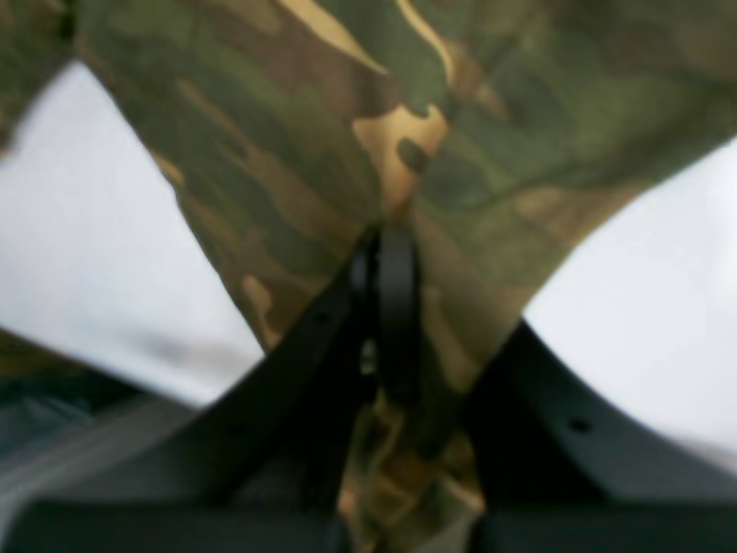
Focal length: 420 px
Q: I wonder if the surface at (682, 524) is further away from the camera than the surface at (554, 429). (Y/N)
A: N.
Q: Work out whether the surface at (289, 525) or the surface at (534, 409) is the more distant one.
A: surface at (534, 409)
Q: The surface at (169, 476) and the surface at (526, 516): distance, in millimeters? Digits only.
A: 40
Q: Depth reading at the surface at (597, 433), in millimeters? Digits only.
A: 54
Q: Range to the surface at (169, 476), in millimeters? Digits only.
A: 51
Q: Depth of the surface at (526, 516) from the viewer, in millimeters? Digits only.
A: 36
